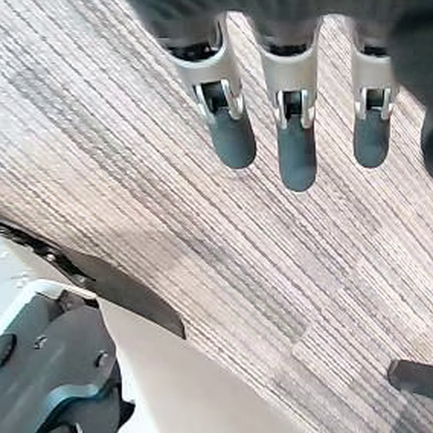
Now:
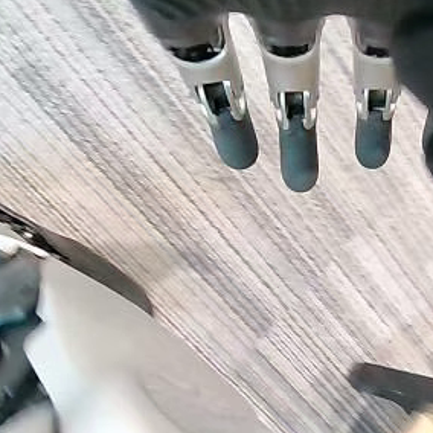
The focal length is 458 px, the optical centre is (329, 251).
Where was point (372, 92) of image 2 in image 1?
on the gripper
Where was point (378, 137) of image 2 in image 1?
on the gripper
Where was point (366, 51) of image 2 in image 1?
on the gripper
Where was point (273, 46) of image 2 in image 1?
on the gripper
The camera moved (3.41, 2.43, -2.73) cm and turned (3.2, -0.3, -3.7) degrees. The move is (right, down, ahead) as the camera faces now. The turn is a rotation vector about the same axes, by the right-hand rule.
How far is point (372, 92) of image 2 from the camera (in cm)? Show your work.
In image 1: it moves with the camera, so can't triangulate
Depth by eye ≈ 14.1 cm
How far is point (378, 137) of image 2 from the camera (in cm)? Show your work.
In image 1: it moves with the camera, so can't triangulate
Depth by eye ≈ 16.3 cm
